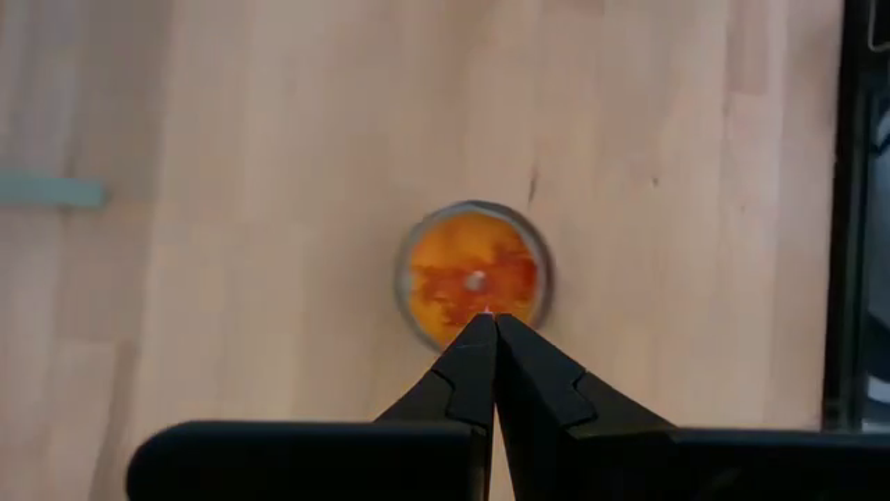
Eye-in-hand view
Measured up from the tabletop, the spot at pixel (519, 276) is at 8 centimetres.
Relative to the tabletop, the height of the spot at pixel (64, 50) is 0 centimetres.
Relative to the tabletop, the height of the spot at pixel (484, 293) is 8 centimetres.
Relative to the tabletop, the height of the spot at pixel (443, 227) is 8 centimetres.
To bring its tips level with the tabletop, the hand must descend 19 centimetres.
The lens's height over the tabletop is 30 centimetres.
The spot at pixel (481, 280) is 8 centimetres above the tabletop.
